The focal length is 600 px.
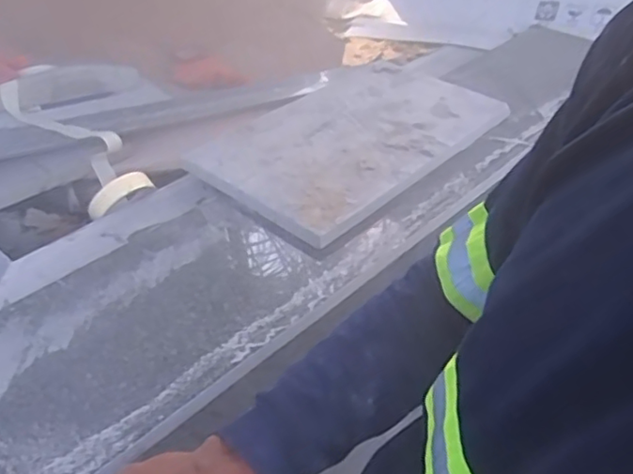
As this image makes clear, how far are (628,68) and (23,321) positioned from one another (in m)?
0.543

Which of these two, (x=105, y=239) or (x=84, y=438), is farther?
(x=105, y=239)

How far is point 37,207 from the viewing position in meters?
0.781

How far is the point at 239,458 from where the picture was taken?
398mm

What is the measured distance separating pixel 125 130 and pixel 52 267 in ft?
0.907

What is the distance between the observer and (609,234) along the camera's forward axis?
22.7cm

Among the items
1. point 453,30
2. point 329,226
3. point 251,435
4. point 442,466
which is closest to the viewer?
point 442,466

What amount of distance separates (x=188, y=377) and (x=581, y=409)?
38.6cm

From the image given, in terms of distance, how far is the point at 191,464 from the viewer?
408 millimetres

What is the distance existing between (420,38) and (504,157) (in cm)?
58.2

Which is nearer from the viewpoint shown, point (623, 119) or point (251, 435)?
point (623, 119)

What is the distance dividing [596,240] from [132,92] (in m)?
0.869

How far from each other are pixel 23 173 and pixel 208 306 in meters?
0.364

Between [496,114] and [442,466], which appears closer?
[442,466]

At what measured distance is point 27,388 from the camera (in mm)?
517

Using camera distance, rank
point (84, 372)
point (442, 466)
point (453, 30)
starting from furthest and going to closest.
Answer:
point (453, 30), point (84, 372), point (442, 466)

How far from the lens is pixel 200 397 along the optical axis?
0.519 meters

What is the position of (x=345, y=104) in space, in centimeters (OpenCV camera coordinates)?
(4.2, -19.6, 88.9)

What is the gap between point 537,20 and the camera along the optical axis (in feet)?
3.894

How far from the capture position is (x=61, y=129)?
2.771 feet

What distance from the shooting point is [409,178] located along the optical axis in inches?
29.66

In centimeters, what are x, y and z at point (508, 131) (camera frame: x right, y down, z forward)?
(27.8, -15.2, 86.9)

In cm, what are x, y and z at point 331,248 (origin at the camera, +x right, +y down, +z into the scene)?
(1.6, 1.3, 66.3)
